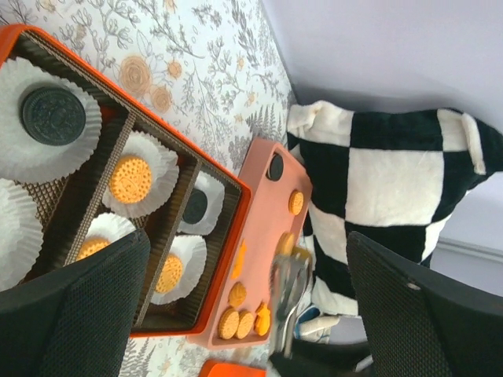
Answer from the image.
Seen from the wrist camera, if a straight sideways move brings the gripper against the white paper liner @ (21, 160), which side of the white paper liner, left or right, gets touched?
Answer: right
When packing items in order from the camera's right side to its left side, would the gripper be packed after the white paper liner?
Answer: no
